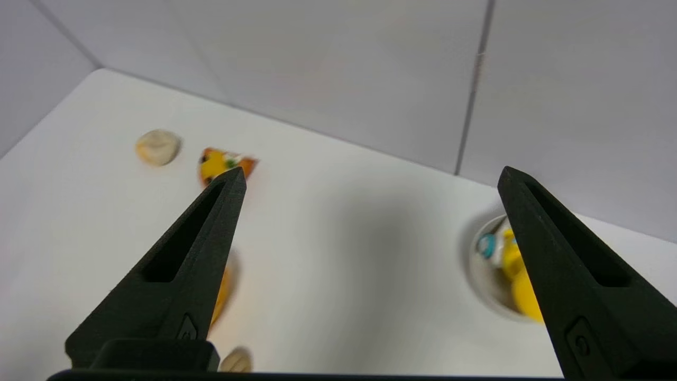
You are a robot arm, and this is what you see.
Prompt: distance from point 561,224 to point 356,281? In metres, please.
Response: The distance is about 0.360 metres.

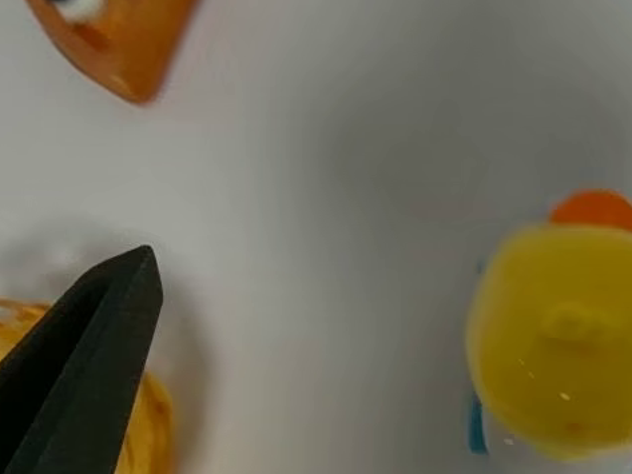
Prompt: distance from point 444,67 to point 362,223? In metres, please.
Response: The distance is about 0.067 metres.

